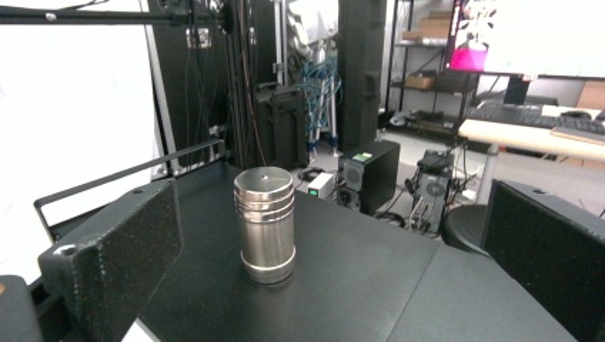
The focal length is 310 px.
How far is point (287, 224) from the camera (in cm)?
21.8
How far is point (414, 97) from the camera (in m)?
3.182
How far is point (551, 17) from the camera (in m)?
1.139
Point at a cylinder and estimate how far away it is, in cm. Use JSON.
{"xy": [267, 223], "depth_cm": 20.7}
